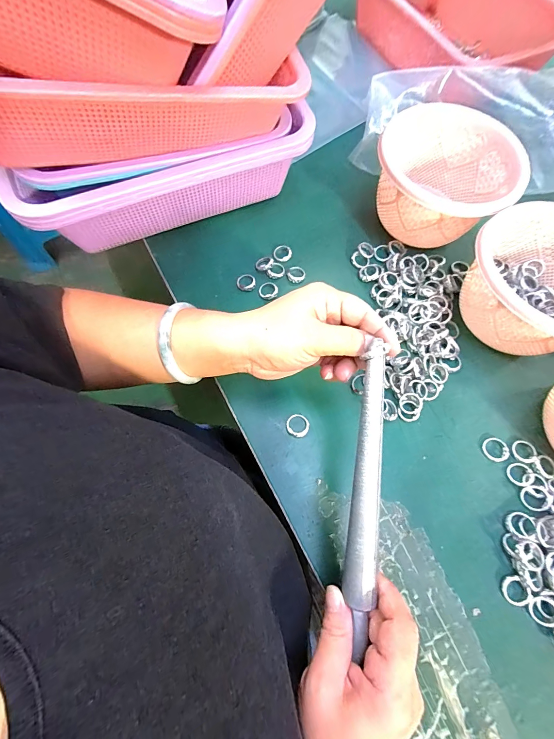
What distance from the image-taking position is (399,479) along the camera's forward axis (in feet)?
0.964

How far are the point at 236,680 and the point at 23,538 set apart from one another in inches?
4.77

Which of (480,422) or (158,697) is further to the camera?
(480,422)

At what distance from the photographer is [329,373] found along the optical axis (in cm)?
24.7

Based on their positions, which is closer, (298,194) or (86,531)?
(86,531)

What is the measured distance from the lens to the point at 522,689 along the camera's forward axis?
0.244 meters

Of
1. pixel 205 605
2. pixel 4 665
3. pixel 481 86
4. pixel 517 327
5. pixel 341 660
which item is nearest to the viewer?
pixel 4 665

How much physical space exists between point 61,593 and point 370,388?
197 millimetres

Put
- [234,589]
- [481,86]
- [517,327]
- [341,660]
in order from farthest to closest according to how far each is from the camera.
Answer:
1. [481,86]
2. [517,327]
3. [341,660]
4. [234,589]

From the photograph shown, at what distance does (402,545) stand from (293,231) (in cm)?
34.9

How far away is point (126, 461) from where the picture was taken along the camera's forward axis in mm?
164

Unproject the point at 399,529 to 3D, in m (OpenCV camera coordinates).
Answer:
(0.108, 0.141, 0.278)

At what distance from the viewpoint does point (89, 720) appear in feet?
0.373

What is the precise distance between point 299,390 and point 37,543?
9.09 inches

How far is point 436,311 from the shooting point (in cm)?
33.4

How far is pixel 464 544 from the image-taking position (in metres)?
0.276

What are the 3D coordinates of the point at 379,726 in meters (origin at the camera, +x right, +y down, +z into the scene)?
(0.056, 0.197, 0.175)

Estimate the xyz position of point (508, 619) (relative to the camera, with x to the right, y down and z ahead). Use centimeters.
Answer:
(19.0, 20.5, 25.9)

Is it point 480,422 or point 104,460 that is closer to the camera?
point 104,460

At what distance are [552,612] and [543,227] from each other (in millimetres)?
349

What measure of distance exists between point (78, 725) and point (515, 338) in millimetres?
376

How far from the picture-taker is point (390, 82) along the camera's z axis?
37.0 centimetres

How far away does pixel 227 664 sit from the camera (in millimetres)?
154
